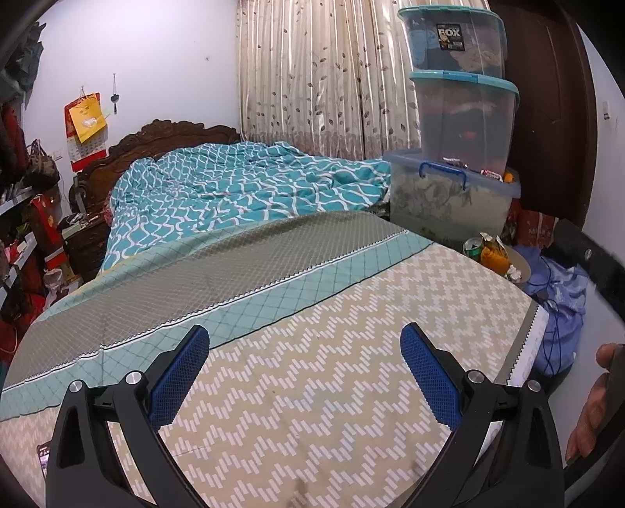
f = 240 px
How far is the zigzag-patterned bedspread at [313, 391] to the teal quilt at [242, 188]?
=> 101.7 centimeters.
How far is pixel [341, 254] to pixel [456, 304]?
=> 25.1 centimeters.
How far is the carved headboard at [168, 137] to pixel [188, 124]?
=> 23.9 centimeters.
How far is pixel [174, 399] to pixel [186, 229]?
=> 79.6 centimeters.
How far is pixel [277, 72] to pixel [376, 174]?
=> 151.0 centimeters.
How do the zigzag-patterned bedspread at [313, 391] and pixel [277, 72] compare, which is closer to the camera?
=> The zigzag-patterned bedspread at [313, 391].
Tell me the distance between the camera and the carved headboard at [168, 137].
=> 172.9 centimeters.
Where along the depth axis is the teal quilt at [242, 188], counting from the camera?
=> 107.1 centimeters.
